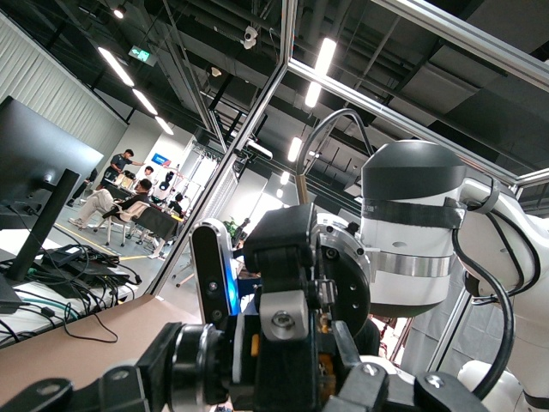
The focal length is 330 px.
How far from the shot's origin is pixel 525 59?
869 millimetres

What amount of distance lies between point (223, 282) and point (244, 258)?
0.081 metres

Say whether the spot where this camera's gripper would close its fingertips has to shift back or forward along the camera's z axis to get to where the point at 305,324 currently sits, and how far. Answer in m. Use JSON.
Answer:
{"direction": "back", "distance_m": 0.030}

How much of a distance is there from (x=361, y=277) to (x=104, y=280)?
1.070 meters

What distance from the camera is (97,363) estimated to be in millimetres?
721

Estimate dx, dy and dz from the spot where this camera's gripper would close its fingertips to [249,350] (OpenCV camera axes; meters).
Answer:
(-0.001, -0.003, -0.025)

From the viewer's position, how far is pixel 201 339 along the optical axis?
0.462 feet

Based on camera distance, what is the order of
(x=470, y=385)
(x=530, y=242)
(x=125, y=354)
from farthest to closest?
(x=125, y=354) → (x=470, y=385) → (x=530, y=242)

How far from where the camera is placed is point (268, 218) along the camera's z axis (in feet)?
0.544

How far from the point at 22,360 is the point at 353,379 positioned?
0.745 m

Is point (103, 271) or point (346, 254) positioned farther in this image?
point (103, 271)

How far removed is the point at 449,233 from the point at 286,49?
1254mm

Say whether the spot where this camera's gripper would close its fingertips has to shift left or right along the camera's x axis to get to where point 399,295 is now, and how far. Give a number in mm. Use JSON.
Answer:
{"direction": "right", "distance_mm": 128}

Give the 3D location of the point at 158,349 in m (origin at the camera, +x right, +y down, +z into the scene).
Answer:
(-0.046, 0.054, 0.128)

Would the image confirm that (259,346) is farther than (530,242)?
No

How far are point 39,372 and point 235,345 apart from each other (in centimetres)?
67.4

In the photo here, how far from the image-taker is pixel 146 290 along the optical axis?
4.398 feet

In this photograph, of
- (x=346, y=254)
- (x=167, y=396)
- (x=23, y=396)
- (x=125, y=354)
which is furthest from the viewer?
(x=125, y=354)

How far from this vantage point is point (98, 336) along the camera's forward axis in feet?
2.735

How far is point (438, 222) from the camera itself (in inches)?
12.38

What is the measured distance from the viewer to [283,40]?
1.327m

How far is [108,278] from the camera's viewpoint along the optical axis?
1.125 meters

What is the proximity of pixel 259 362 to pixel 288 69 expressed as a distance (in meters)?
1.512

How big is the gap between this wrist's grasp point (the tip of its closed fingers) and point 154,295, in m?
1.328

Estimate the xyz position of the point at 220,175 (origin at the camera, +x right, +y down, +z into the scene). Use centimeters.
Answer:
(-23.1, -14.1, 136.8)

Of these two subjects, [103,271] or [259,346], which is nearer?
[259,346]

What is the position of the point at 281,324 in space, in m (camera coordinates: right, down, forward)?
(0.002, 0.047, 0.135)
